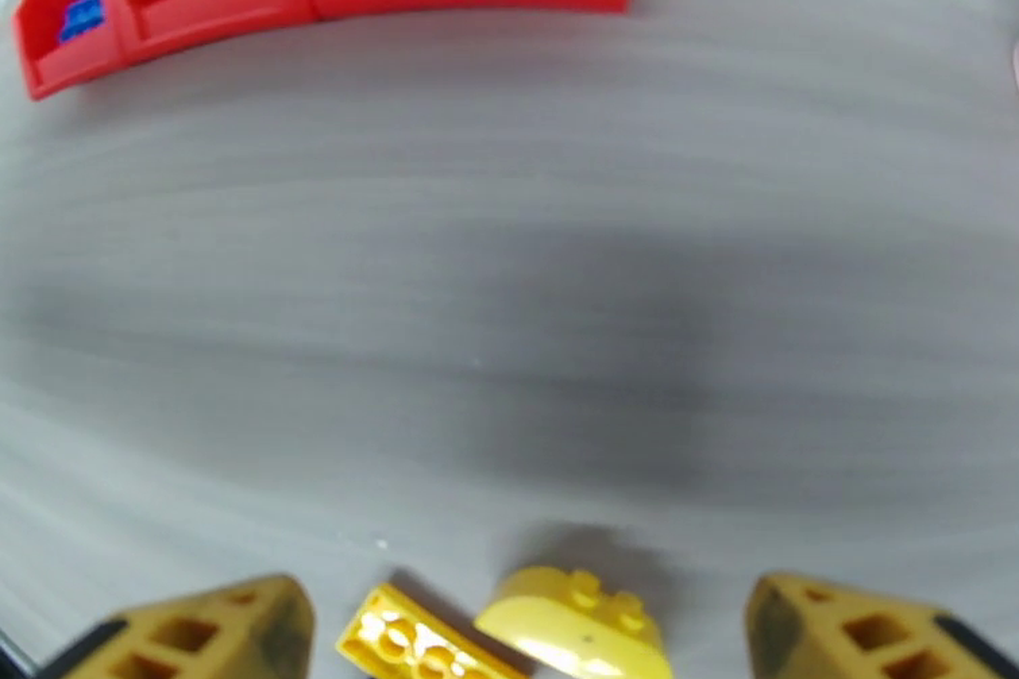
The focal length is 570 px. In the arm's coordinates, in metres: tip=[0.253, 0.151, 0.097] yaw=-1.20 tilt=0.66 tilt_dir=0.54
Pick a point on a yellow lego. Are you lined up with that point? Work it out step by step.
Yellow lego: at (548, 613)
Where the gripper would land if lowered vertically: (580, 528)
Gap right in the image ≈ -0.006 m
Gap up in the image ≈ -0.019 m
Image right, in the arm's axes = (cos(yaw), sin(yaw)) = (cos(-1.20), sin(-1.20)) = (0.362, -0.932)
Image up, in the arm's axes = (-sin(yaw), cos(yaw)) = (0.932, 0.362)
Move = gap right * image right + gap up * image up = -0.006 * (0.362, -0.932) + (-0.019) * (0.932, 0.362) = (-0.020, -0.001) m
Target = tip + move = (0.253, 0.151) + (-0.020, -0.001) = (0.233, 0.150) m
Distance to move = sqrt((-0.020)^2 + (-0.001)^2) = 0.02002 m
Lined up (within 0.02 m)? 0.02002 >= 0.02, so no
